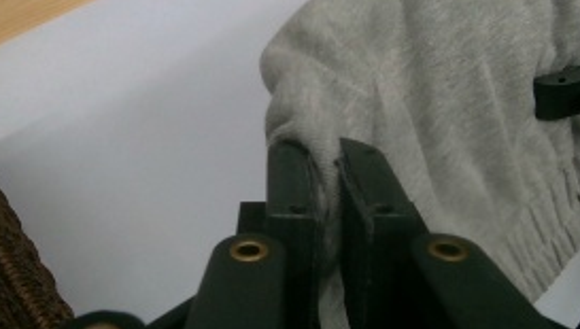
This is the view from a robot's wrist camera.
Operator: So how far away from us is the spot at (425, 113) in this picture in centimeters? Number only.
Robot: 18
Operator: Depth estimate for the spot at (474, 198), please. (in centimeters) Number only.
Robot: 19
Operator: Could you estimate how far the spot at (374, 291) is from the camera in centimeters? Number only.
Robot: 8
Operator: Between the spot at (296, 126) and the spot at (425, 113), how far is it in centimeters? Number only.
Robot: 9
